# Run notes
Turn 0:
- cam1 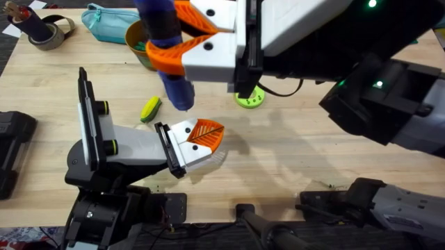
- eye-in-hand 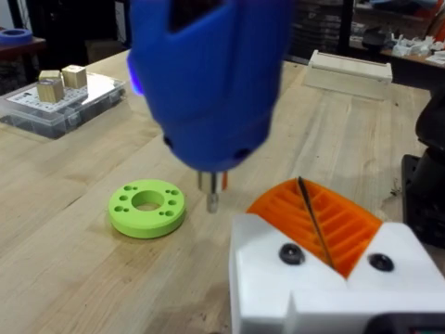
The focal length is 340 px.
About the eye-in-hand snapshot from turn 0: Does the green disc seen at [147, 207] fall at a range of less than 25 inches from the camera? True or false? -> True.
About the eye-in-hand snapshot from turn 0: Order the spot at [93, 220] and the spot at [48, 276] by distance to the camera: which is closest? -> spot at [48, 276]
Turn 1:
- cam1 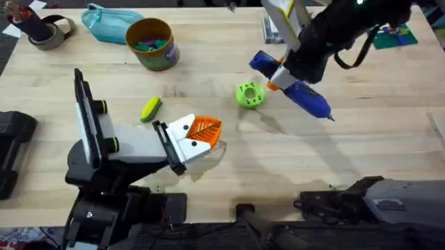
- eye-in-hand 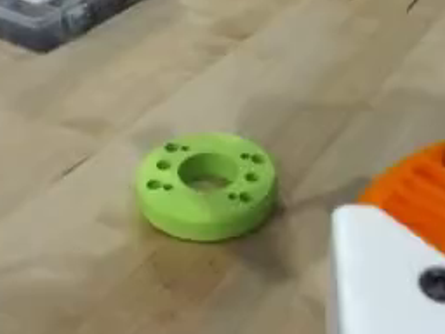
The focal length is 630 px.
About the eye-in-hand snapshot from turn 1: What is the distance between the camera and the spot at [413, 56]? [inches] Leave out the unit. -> 22.1
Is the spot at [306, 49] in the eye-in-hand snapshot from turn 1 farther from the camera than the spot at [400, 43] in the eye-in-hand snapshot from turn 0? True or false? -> False.
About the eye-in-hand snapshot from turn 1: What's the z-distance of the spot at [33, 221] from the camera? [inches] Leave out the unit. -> 15.6
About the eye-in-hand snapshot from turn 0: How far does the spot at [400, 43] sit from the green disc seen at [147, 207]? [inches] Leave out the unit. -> 71.6
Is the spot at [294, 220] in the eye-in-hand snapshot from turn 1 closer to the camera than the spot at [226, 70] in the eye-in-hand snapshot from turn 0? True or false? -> False.
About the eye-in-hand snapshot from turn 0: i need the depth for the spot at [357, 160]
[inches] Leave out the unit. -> 21.4
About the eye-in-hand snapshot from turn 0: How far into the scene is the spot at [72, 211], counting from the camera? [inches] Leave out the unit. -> 15.4
